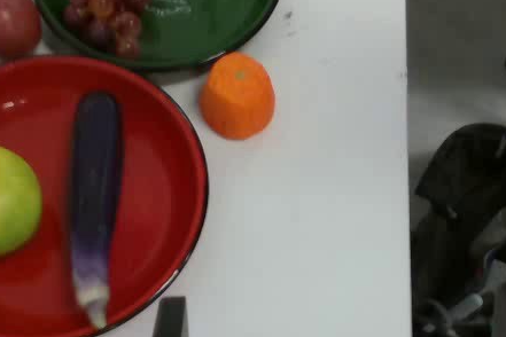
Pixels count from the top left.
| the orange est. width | 6 cm |
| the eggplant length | 18 cm |
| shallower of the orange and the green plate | The orange |
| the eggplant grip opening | 3 cm |
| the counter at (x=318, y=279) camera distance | 54 cm |
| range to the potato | 56 cm |
